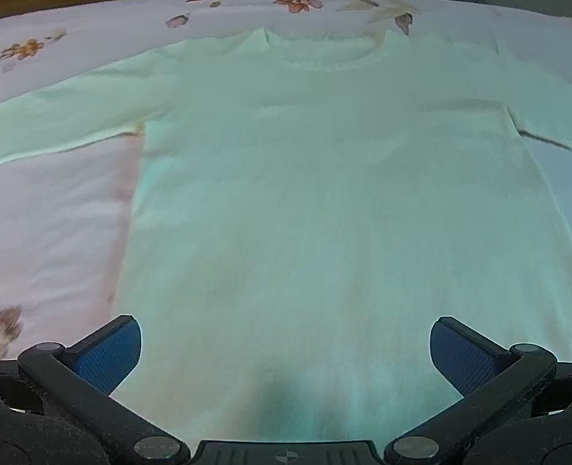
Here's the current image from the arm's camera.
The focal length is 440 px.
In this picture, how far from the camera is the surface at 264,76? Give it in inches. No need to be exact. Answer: 17 inches from the camera.
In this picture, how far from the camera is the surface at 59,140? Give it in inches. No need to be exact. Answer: 15 inches from the camera.
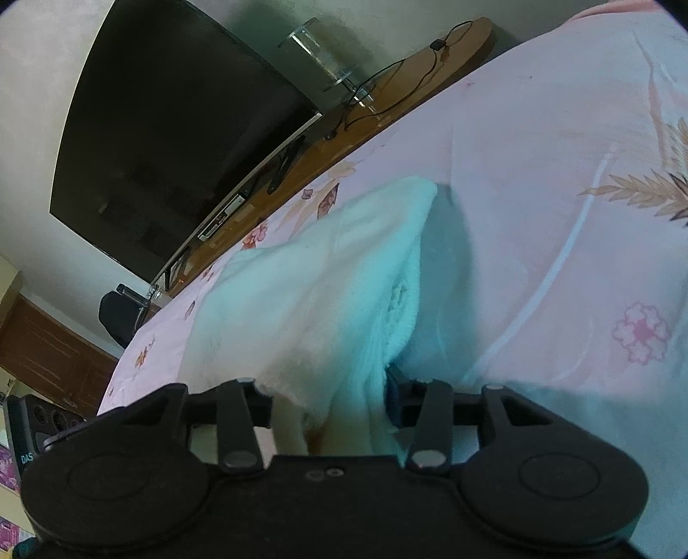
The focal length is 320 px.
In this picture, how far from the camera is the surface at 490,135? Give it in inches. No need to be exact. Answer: 7 inches from the camera.
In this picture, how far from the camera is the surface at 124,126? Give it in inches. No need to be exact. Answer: 28 inches from the camera.
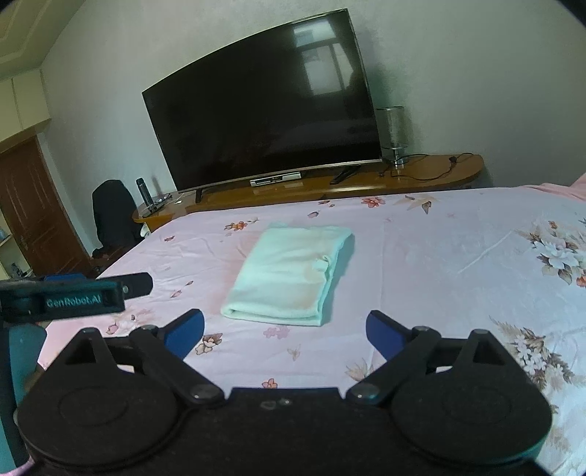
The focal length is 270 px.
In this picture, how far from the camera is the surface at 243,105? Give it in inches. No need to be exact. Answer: 44 inches from the camera.
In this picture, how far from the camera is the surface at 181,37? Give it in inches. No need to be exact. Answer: 47 inches from the camera.
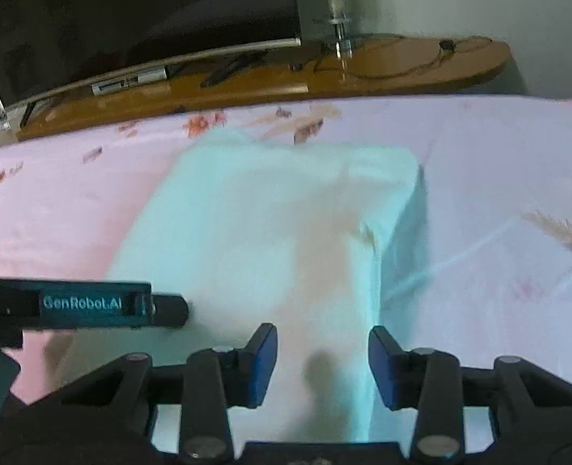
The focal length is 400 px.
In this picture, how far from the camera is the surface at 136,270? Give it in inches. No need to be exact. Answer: 11 inches from the camera.
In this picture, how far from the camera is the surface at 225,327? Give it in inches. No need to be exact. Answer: 9 inches from the camera.
